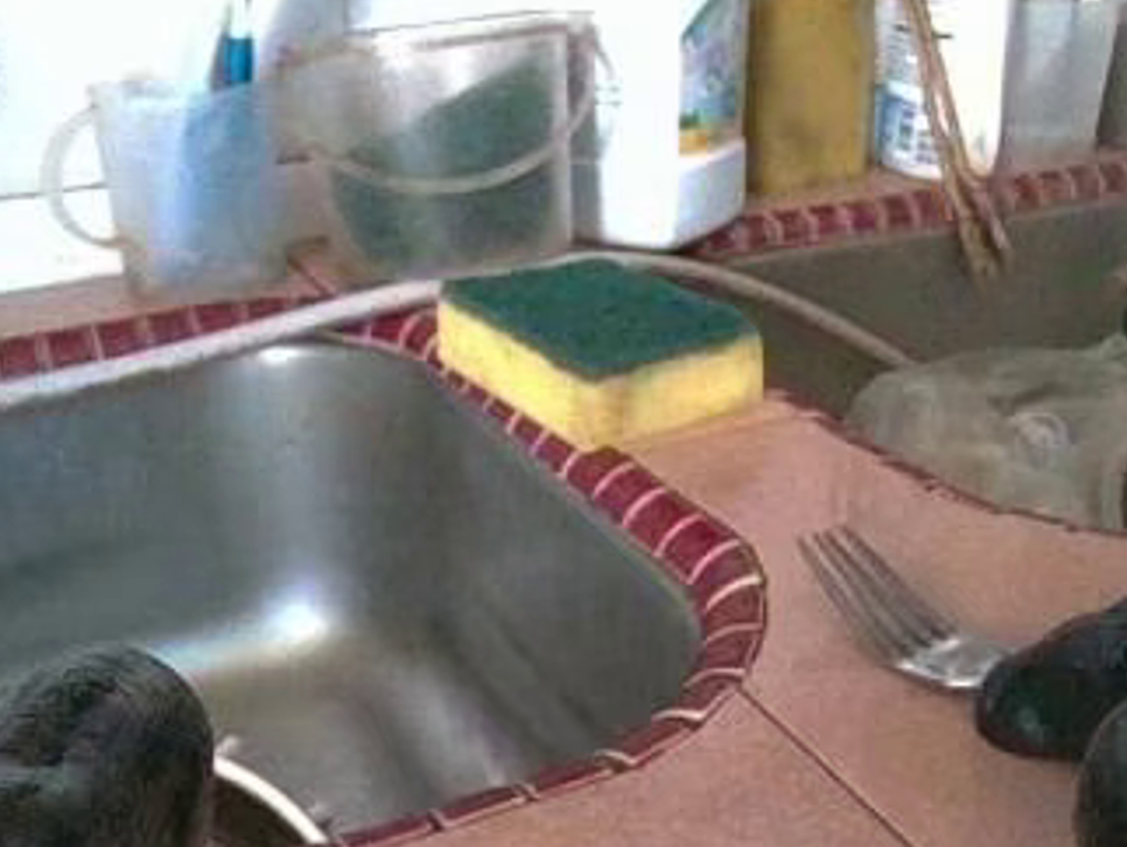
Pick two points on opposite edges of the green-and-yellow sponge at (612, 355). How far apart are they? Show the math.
Real span ≈ 10.8 cm
Edges: (442, 355), (761, 355)
Span in the image = 761 − 442 = 319 px
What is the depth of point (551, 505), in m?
0.44
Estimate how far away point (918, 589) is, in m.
0.35
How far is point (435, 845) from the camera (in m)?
0.27
